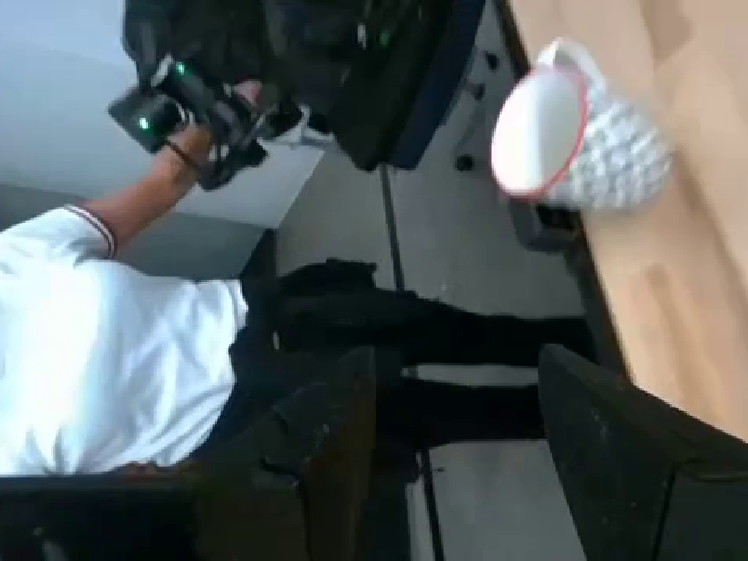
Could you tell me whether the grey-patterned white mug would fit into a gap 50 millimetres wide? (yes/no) No.
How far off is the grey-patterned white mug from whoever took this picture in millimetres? 296
